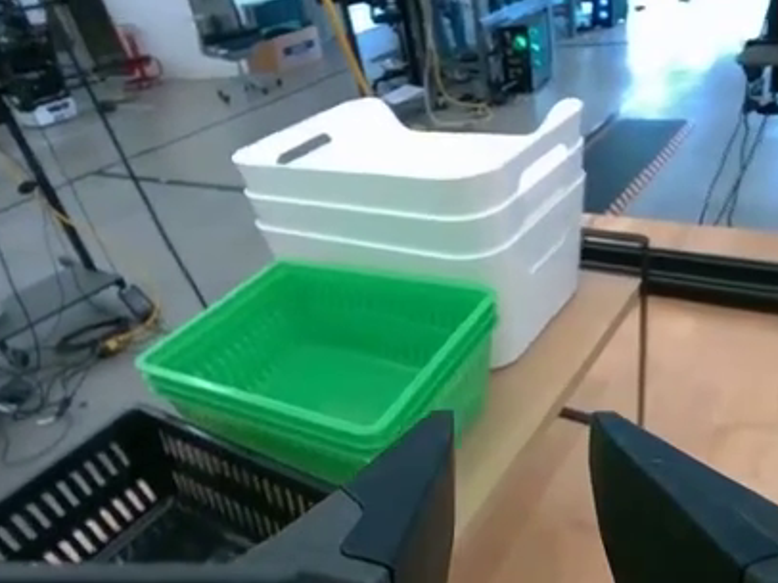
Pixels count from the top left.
Which edge of the photo, left or right, is the black basket at column 158, row 495 farther from? Right.
To centre the black basket at column 158, row 495 in the photo, should the black basket at column 158, row 495 be slid left or right, as seen from the camera? Right.
